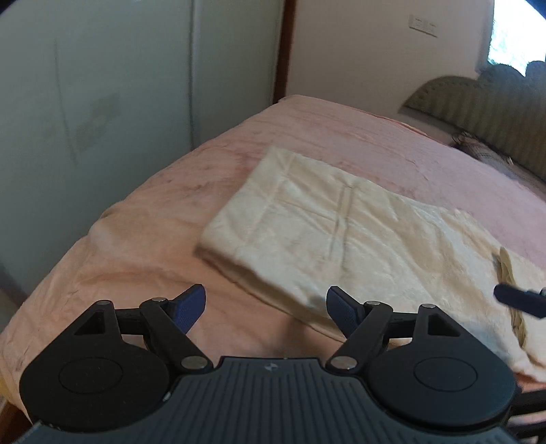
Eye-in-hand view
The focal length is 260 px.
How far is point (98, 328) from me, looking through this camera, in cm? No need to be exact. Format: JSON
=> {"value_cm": 8}
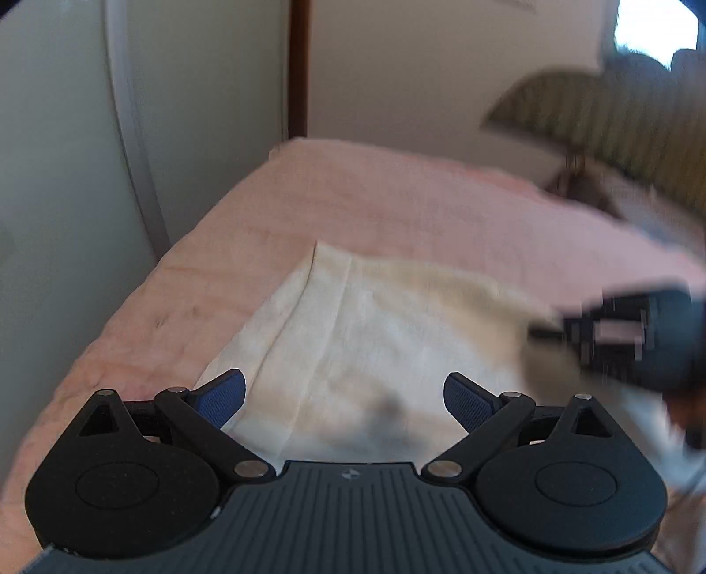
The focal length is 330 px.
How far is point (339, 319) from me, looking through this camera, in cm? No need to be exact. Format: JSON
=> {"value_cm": 25}
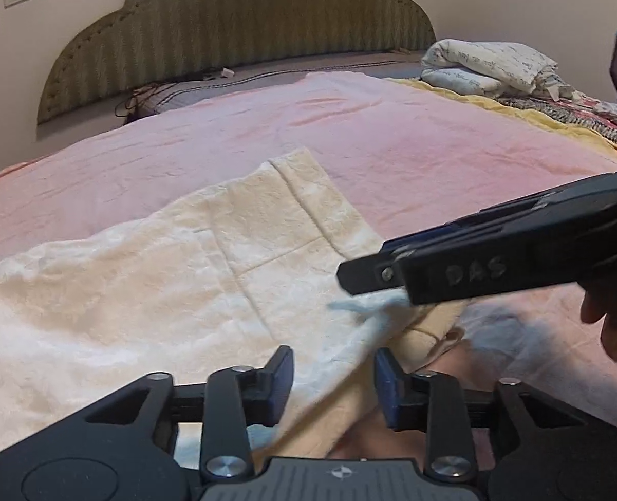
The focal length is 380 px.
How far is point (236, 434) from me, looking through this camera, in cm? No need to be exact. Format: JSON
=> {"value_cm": 7}
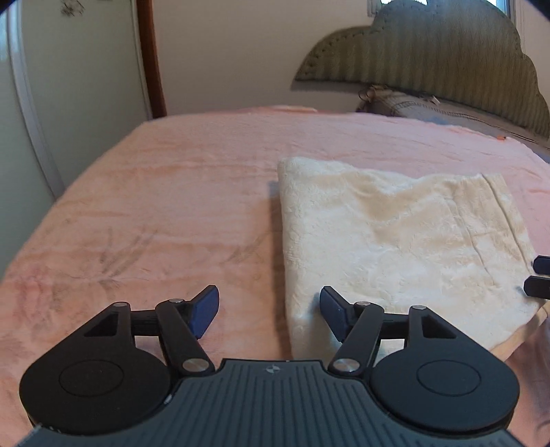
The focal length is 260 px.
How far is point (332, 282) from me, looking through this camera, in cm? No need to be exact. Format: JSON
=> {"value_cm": 16}
